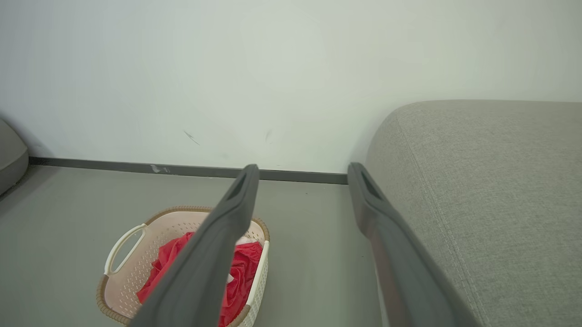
Prompt: What is the direct line distance between the point at (102, 179) and the clothing at (248, 268)?
Response: Just about 29.2 inches.

Prompt: please estimate depth for the point at (127, 31)
Response: Roughly 20.0 inches.

Prompt: Work out how far the point at (504, 35) is from the point at (459, 223).
Response: Estimated: 16.0 inches.

Prompt: In the actual world, the point at (494, 255) is how far from the point at (233, 310)?
Response: approx 15.1 inches

